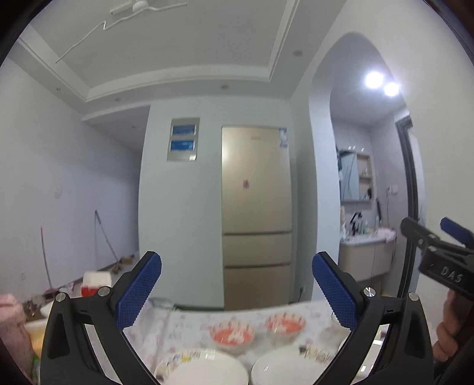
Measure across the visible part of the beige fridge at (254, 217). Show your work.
Actual size ≈ 51.0 cm
Endpoints: (222, 218), (291, 217)
Size in pixels = √((291 − 222)² + (218 − 217)²) = 69 px
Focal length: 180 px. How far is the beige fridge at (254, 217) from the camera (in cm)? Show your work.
Depth = focal length × actual size / size in pixels = 180 × 51.0 / 69 = 133.0 cm
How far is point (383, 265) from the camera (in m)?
1.38
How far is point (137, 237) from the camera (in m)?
3.60
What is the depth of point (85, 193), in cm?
207.4
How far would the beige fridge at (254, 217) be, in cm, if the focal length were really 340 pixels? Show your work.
Depth = focal length × actual size / size in pixels = 340 × 51.0 / 69 = 251.3 cm
